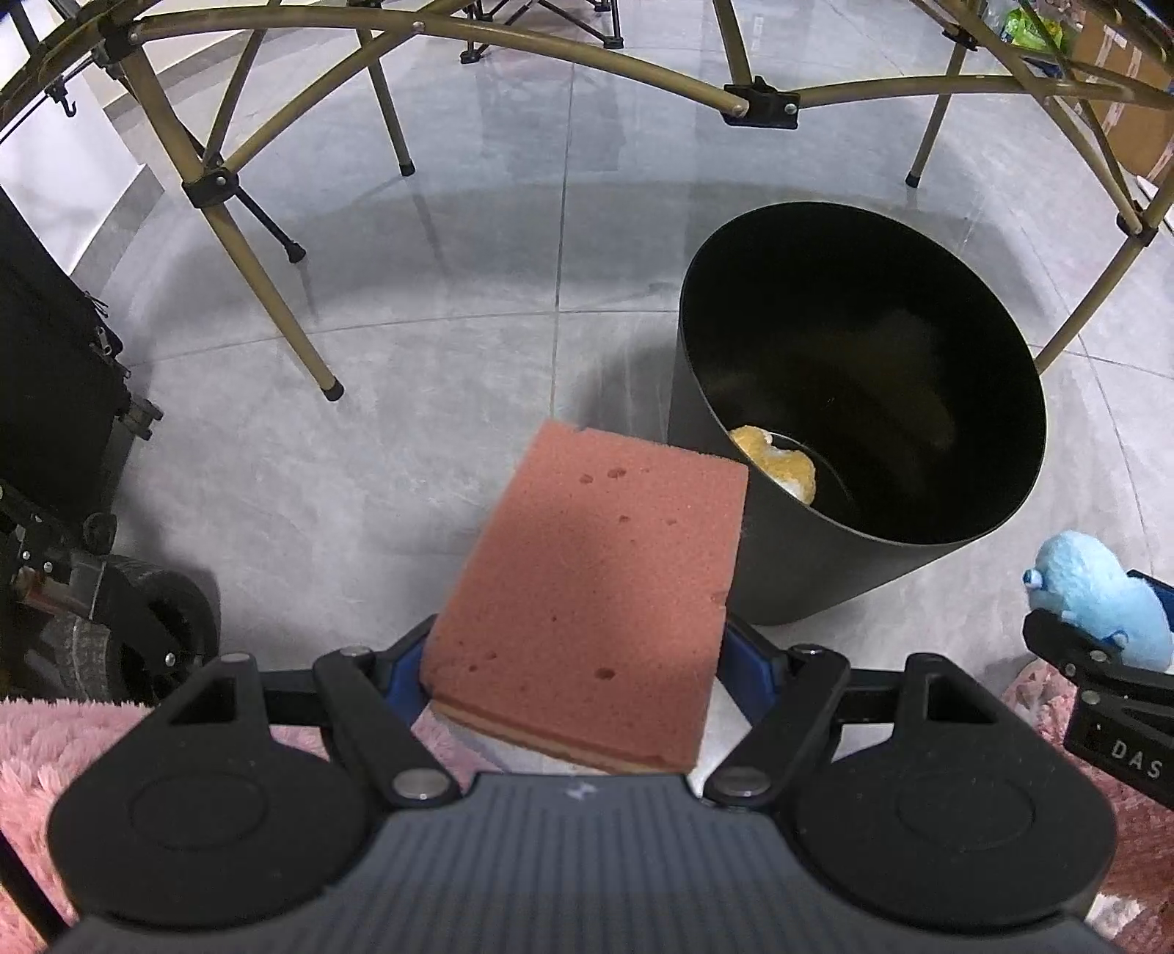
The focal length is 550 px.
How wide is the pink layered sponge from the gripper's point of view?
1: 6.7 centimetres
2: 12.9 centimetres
1
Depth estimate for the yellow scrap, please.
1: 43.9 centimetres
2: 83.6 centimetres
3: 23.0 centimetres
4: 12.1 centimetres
1
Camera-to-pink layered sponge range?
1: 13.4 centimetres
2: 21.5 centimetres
1
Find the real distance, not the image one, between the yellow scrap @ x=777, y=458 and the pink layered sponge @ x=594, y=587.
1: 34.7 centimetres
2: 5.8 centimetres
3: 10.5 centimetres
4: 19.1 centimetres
1
